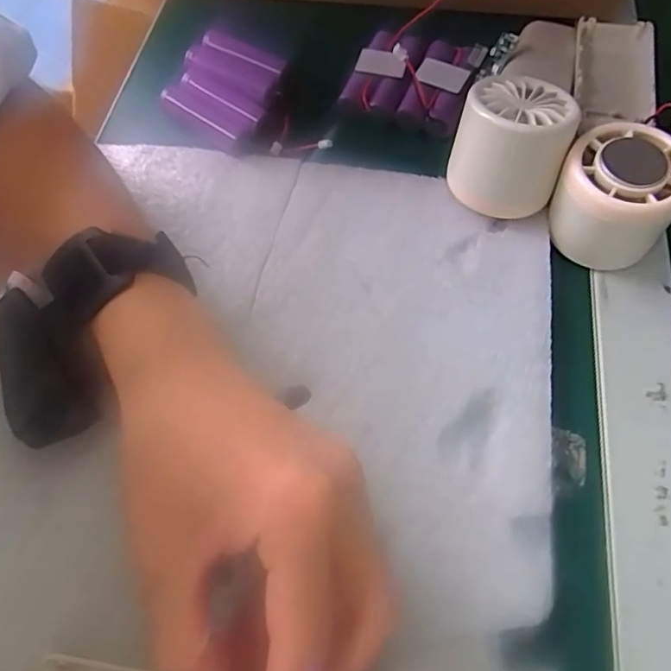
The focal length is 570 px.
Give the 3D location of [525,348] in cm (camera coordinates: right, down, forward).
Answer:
(9.0, 0.5, 27.1)

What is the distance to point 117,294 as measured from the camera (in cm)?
22.2

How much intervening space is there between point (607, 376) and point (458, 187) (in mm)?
118

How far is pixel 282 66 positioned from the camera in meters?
0.344

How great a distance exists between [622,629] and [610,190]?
18.1 centimetres

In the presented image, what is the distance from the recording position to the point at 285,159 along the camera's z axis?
32.5cm

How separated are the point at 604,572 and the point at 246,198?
0.246 metres

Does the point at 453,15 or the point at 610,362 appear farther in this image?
the point at 453,15

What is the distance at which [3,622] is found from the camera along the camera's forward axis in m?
0.235

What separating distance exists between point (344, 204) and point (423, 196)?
44 mm

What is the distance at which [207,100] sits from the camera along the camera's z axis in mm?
339

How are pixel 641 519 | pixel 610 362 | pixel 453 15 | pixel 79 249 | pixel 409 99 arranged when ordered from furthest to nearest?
pixel 453 15, pixel 409 99, pixel 610 362, pixel 641 519, pixel 79 249

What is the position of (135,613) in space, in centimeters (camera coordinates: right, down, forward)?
(-7.9, 10.8, 23.8)

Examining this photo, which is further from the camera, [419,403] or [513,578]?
[419,403]

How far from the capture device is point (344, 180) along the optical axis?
0.317m

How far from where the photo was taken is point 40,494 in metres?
0.252

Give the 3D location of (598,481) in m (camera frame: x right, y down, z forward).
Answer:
(0.116, 0.063, 0.260)

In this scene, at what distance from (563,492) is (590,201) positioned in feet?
0.432

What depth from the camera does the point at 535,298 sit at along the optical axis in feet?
0.915

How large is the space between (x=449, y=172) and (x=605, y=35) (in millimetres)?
150

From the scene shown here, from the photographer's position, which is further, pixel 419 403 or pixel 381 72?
pixel 381 72

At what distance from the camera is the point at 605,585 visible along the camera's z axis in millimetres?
245

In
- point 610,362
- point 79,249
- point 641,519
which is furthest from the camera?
point 610,362
